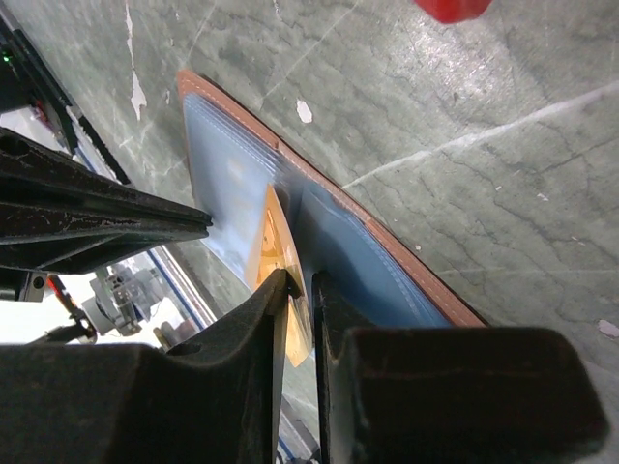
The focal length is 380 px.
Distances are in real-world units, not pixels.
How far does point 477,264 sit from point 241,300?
0.616 ft

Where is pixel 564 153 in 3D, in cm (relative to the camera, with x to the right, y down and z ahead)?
(4.7, -1.5, 7.2)

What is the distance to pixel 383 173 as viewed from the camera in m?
0.109

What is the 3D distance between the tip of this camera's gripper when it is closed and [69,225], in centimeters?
9.8

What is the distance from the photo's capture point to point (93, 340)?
1.028m

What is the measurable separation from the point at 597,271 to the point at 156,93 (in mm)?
207

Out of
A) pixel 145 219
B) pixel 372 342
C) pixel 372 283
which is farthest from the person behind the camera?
pixel 145 219

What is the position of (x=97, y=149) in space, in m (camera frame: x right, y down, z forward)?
(-0.219, -0.080, 0.376)

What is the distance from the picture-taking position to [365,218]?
12.1 cm

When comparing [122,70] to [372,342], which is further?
[122,70]

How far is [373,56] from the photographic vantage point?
9.3cm

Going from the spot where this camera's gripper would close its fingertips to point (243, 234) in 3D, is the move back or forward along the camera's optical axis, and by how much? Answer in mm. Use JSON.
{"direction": "forward", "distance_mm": 22}

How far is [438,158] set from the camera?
9.3 centimetres

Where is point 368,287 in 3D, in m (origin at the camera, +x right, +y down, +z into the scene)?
(0.017, 0.020, 0.130)

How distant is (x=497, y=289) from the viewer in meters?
0.098

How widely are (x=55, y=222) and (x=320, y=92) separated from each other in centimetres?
11.7

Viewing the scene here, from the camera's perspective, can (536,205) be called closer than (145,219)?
Yes

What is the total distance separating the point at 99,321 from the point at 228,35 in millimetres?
1078

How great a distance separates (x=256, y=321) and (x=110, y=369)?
0.060 m

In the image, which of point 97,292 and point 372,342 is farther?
point 97,292

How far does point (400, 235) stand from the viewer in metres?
0.115

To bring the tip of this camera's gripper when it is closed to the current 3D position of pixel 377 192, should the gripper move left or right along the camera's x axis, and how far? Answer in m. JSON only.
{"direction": "right", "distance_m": 0.021}

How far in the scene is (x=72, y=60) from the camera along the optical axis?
29.5 centimetres

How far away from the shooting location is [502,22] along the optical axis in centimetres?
6.9

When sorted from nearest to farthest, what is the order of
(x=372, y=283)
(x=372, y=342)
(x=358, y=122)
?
(x=372, y=342)
(x=358, y=122)
(x=372, y=283)

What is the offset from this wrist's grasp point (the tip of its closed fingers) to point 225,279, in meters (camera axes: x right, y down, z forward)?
(-0.060, 0.018, 0.112)

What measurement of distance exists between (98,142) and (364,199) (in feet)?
1.130
